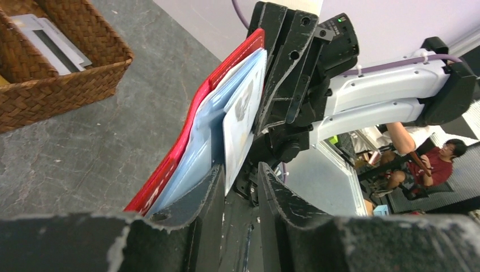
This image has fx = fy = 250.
Horizontal move in the image needed to bring the basket at pixel (42, 94) to the red holder at pixel (144, 199): right.
Vertical direction of the basket at pixel (42, 94) from the red holder at pixel (144, 199) in the frame: up
In terms of distance from the viewer, the basket at pixel (42, 94) is, compared with the red holder at pixel (144, 199), farther.
